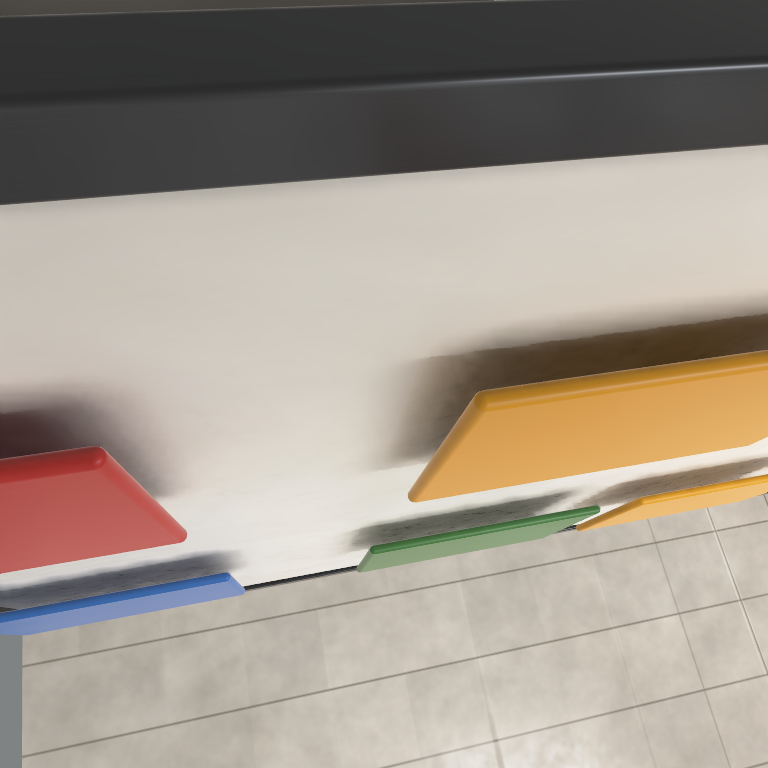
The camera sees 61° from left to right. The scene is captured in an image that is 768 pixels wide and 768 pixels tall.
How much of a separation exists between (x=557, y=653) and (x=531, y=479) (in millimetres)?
2222

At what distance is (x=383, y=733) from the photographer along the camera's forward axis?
97.02 inches

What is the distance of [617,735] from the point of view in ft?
8.387

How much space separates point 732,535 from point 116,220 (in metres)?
3.224

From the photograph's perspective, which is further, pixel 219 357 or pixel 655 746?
pixel 655 746

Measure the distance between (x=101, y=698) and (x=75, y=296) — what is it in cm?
256.6

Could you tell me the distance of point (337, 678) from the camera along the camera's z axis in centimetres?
251.7

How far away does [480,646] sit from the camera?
2.621 m

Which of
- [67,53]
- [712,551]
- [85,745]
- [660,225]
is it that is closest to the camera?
[67,53]

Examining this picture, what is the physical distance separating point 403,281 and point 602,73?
0.517ft

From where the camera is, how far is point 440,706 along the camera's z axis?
99.28 inches

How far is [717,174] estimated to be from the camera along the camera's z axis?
32.5 cm

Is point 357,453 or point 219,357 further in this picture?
point 357,453

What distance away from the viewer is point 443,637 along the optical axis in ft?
8.587

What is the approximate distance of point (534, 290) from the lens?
408 millimetres

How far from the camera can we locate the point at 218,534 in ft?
3.199

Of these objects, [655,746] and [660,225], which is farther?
[655,746]

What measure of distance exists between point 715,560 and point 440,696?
1.359m

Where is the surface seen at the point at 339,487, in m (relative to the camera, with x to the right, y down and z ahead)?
(-0.057, 0.132, 0.832)

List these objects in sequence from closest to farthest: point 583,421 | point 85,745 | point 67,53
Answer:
1. point 67,53
2. point 583,421
3. point 85,745

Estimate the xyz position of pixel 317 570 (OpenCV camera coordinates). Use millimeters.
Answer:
(-177, 496, 1729)

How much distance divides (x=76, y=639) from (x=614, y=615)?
2149 mm

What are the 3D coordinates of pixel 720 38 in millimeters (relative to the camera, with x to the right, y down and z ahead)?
(127, -130, 245)
